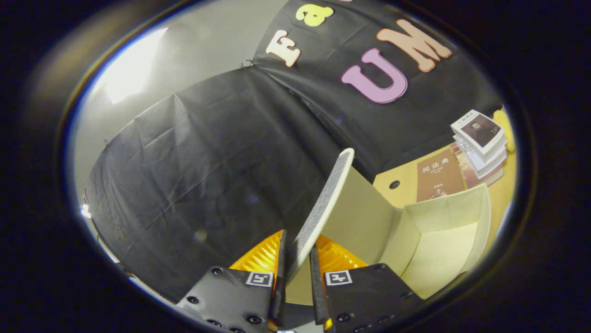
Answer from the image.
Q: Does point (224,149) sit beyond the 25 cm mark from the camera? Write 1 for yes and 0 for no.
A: 1
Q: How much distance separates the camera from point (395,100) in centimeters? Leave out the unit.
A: 59.2
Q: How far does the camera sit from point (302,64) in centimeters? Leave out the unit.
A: 73.2
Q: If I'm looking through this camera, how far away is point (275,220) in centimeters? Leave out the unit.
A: 59.5
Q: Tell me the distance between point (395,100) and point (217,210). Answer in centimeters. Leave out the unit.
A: 102.6
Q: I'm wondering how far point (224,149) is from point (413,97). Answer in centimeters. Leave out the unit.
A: 97.1
